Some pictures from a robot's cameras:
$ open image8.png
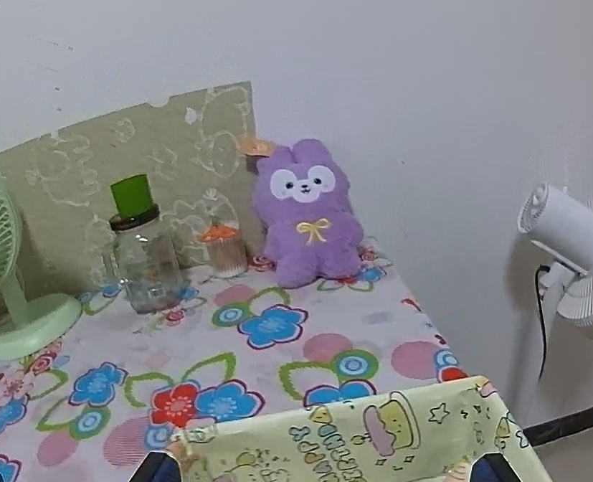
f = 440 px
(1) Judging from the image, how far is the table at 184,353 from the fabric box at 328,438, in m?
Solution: 0.293
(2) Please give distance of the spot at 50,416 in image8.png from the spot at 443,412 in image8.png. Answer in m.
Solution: 0.417
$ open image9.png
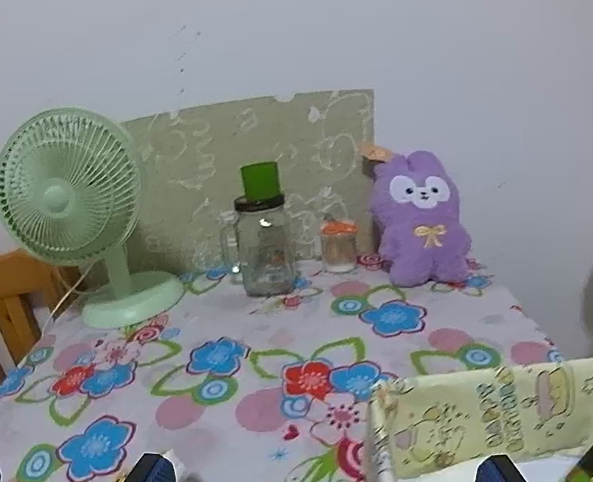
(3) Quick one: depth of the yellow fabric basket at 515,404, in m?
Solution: 0.256
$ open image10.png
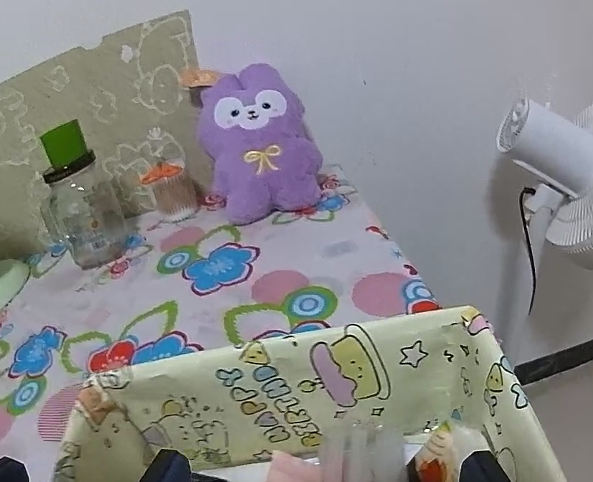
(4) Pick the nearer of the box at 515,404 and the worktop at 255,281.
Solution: box
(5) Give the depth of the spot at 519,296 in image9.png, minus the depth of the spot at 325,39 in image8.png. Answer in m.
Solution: 0.148
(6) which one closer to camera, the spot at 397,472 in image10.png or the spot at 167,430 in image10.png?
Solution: spot at 397,472 in image10.png
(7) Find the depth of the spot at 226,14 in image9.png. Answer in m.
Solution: 0.651
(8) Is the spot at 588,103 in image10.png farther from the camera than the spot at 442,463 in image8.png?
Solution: yes
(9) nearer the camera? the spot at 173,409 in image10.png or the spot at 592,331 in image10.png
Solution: spot at 173,409 in image10.png
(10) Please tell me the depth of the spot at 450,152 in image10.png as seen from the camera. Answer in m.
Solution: 0.711
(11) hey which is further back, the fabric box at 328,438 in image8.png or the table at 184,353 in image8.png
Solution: table
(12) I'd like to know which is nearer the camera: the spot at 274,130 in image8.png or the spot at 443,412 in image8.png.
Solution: spot at 443,412 in image8.png
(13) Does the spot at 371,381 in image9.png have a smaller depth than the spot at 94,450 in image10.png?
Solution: no
